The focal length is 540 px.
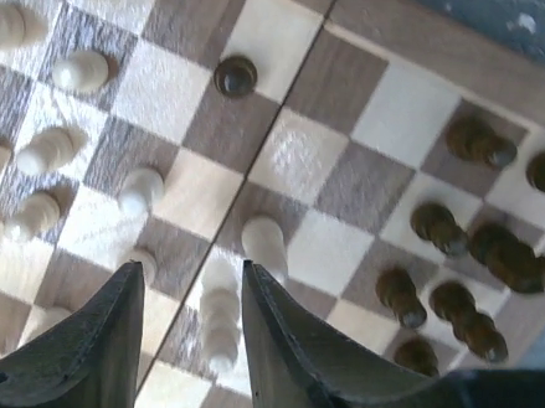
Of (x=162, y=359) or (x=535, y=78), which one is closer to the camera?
(x=535, y=78)

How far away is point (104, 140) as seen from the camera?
20.2 centimetres

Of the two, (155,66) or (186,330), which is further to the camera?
(186,330)

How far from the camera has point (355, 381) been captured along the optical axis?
7.2 cm

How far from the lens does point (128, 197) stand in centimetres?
18.1

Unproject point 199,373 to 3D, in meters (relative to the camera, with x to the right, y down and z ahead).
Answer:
(-0.033, 0.076, 0.237)

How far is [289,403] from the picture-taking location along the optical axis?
0.241ft

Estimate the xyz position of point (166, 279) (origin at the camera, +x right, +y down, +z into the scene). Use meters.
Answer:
(-0.045, 0.032, 0.221)

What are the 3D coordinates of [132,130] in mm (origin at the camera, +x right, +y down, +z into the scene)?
(-54, -28, 202)

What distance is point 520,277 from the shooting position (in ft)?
0.637

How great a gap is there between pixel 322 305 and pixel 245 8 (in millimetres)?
123

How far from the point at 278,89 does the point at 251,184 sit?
0.038 meters

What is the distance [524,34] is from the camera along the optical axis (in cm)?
22.9

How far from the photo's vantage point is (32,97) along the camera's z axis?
19.5cm

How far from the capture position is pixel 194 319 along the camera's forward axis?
8.98 inches

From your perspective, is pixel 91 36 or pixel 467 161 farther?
pixel 467 161

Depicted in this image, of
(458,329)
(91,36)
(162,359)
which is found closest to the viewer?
(91,36)

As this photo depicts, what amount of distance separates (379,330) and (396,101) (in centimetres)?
9.7

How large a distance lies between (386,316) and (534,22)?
0.433 feet

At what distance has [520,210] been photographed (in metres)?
0.225

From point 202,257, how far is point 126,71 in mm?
80

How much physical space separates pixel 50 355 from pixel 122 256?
14.0 centimetres

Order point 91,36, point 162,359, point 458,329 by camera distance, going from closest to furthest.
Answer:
point 91,36, point 458,329, point 162,359
